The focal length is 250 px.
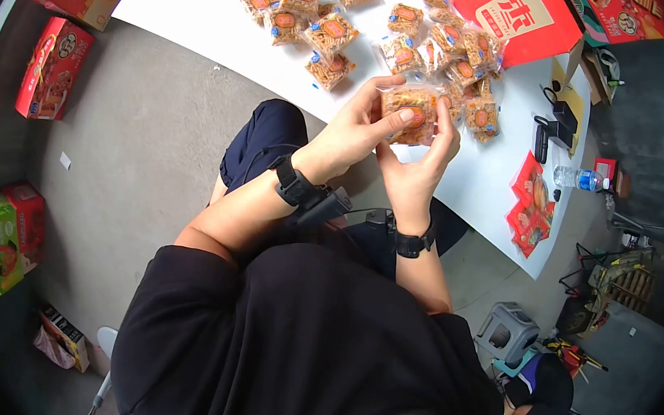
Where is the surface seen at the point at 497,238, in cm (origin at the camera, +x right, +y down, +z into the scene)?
(44.2, 9.2, 56.7)

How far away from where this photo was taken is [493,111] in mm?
403

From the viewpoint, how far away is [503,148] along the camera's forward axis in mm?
509

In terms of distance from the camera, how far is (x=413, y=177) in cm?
27.7

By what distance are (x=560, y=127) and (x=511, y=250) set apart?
1.353 ft

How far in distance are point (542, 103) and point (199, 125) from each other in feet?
3.806

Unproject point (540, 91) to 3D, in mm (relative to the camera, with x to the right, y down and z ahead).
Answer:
(635, -338, 505)

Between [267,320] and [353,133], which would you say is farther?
[353,133]

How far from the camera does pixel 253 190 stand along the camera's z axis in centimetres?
27.9

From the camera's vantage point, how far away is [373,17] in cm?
39.2

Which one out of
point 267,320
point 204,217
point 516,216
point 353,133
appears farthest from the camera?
point 516,216

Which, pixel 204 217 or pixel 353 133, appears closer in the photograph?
pixel 353 133

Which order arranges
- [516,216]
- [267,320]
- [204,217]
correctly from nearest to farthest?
[267,320] < [204,217] < [516,216]

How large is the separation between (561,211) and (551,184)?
0.605ft

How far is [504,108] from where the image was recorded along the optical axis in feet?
1.605

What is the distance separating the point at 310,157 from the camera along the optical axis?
263mm

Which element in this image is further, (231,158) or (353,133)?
(231,158)

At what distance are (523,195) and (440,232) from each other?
284mm

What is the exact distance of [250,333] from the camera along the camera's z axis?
158mm

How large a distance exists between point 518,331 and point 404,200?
1542 millimetres

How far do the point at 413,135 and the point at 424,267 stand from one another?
7.27 inches

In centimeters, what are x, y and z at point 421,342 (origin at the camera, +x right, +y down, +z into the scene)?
(8.5, 13.1, 20.4)

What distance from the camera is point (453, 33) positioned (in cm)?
34.6
